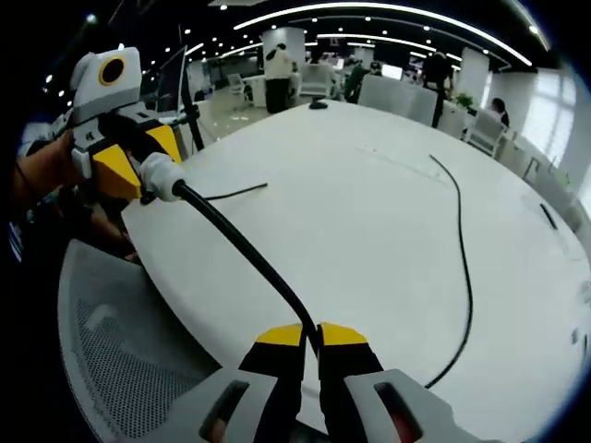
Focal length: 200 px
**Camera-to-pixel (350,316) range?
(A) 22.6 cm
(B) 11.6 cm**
(A)

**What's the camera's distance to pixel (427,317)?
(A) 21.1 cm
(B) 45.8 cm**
(A)

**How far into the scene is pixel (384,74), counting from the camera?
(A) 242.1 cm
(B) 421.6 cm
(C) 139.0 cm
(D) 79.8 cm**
(A)

